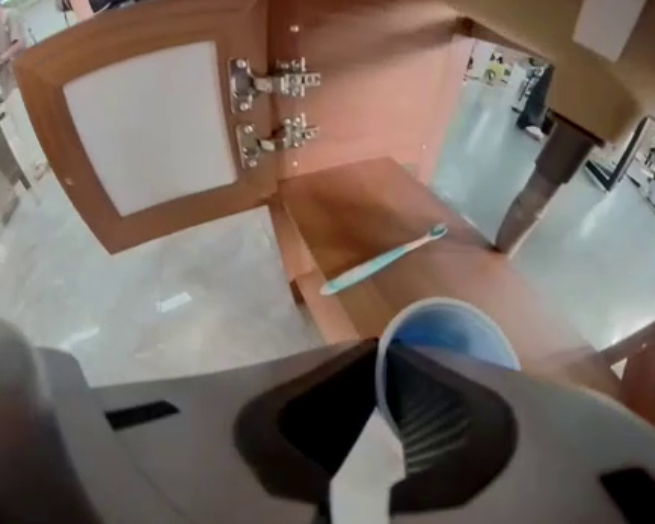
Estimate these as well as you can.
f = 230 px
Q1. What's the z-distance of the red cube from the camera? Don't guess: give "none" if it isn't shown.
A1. none

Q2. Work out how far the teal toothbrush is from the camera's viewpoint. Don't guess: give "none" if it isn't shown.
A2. 255 mm.

